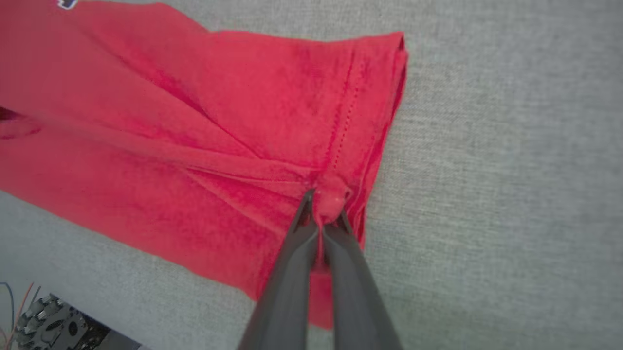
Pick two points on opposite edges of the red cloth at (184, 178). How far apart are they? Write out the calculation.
Physical span ≈ 12.8 cm
Endpoints: (175, 262), (203, 28)
Apparent span = √((203 − 175)² + (262 − 28)²) = 236 px
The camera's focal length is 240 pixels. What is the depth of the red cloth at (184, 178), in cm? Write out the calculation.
Depth = focal length × physical span / apparent span = 240 × 12.8 / 236 = 13.0 cm
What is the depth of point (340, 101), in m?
0.10
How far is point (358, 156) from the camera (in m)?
0.10
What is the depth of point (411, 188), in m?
0.10
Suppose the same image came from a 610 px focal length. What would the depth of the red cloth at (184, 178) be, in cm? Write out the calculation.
Depth = focal length × physical span / apparent span = 610 × 12.8 / 236 = 33.1 cm
